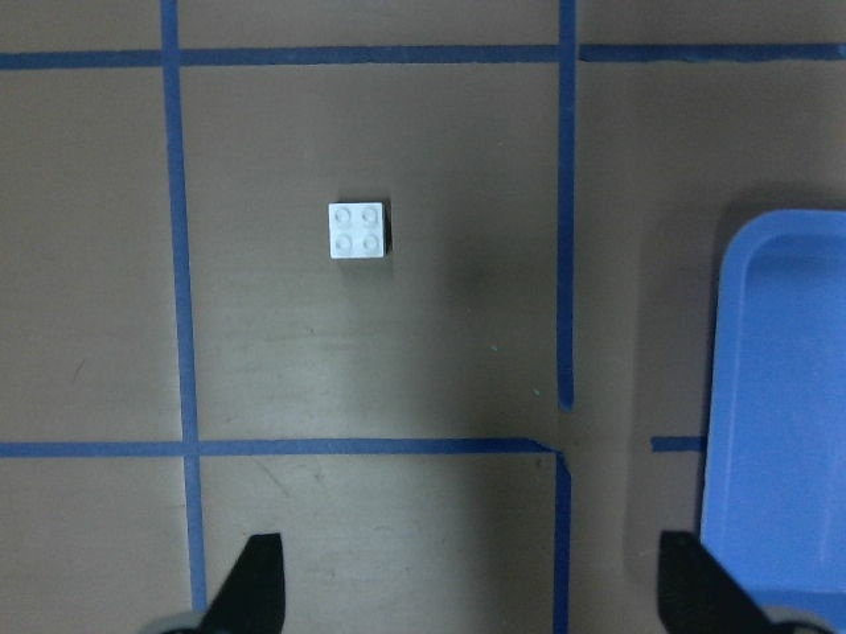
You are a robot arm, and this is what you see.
**Question:** What distance is the blue tray located at (773, 505) from the camera at? Reply in plain English.
**Answer:** Around 399 mm.

**Question:** how far left or right do the fingers have to go to be in line with the blue tray located at (773, 505)
Reply in plain English.
**Answer:** 213 mm right.

